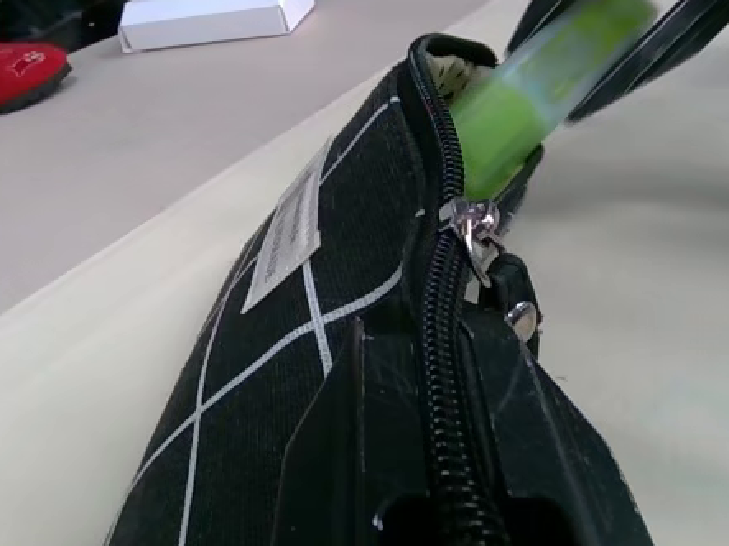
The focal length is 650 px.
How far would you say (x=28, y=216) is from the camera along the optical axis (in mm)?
362

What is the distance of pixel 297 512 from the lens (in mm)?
64

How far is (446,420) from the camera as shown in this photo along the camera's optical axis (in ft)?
0.225

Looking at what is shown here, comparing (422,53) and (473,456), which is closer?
(473,456)

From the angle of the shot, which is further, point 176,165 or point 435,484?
point 176,165

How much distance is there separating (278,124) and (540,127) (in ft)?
0.808

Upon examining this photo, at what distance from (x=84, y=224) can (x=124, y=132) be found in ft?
0.420

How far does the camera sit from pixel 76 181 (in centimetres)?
38.9

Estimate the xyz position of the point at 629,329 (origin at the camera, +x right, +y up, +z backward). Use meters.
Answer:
(0.082, -0.018, -0.201)

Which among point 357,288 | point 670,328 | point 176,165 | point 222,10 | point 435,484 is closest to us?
point 435,484

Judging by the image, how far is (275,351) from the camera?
135 millimetres

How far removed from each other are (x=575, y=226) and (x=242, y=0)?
0.439 metres

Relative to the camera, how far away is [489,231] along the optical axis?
0.333 feet

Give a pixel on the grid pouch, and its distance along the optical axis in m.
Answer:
(288, 387), 0.124 m

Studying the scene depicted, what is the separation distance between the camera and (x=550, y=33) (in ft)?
0.583

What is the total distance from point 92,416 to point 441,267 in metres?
0.166

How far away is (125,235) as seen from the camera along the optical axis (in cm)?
31.8

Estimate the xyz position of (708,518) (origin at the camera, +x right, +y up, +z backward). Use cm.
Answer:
(8.0, -5.7, -14.8)
